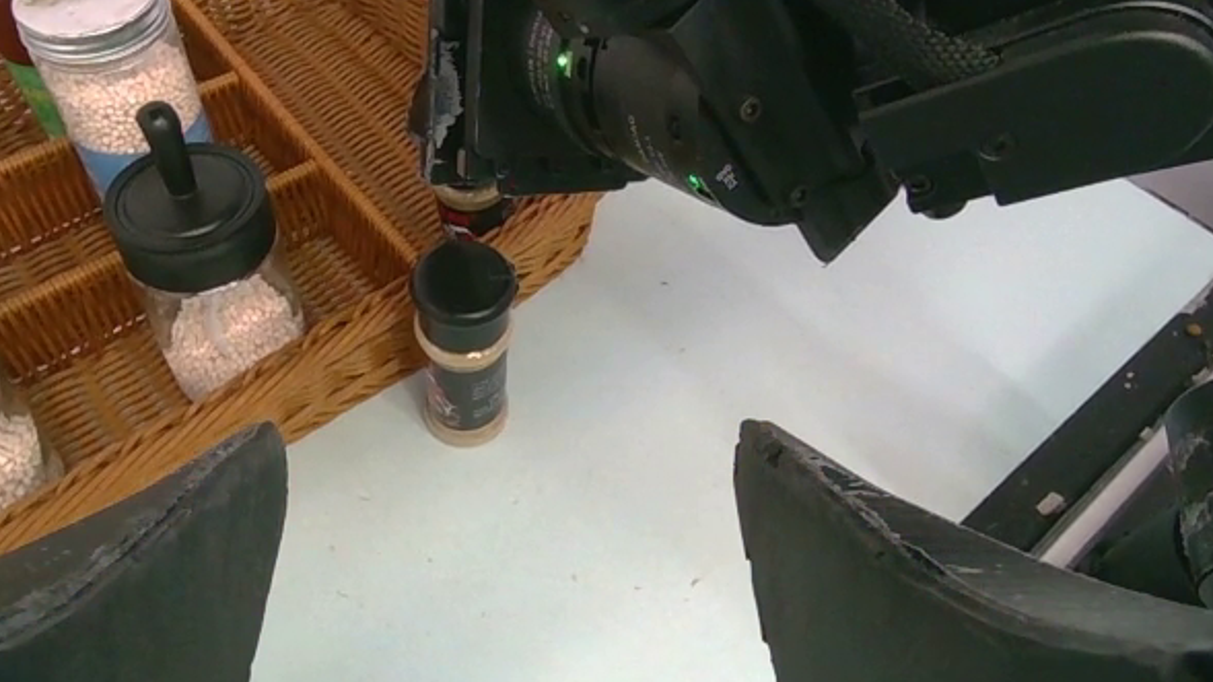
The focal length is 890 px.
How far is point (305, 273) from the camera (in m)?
0.46
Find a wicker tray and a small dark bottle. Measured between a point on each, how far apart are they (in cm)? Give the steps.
Wicker tray: at (299, 5), depth ≈ 57.7 cm
Small dark bottle: at (462, 275), depth ≈ 34.3 cm
Gap in the image plane ≈ 22.9 cm
Depth gap = 57.7 - 34.3 = 23.4 cm
Straight-line distance = √(gap in the image plane² + depth gap²) = √(22.9² + 23.4²) = 32.7 cm
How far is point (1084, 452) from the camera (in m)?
0.43
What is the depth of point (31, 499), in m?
0.33
